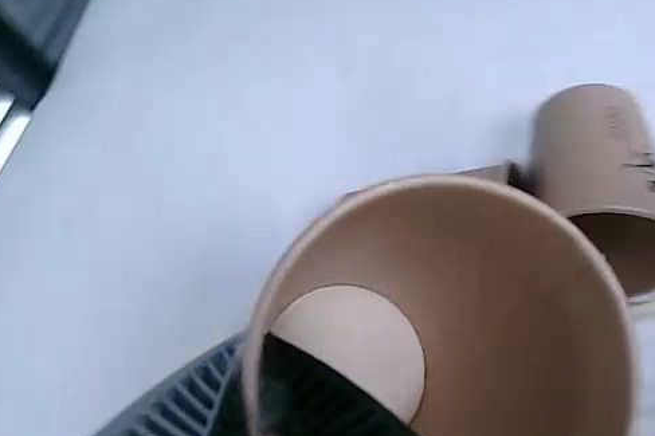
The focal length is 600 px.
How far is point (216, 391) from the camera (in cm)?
11.3
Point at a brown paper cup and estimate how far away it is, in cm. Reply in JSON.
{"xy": [597, 171], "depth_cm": 24.6}
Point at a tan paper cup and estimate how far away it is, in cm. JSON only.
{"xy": [514, 306], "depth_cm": 16.0}
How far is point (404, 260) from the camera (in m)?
0.174
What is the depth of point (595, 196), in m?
0.237
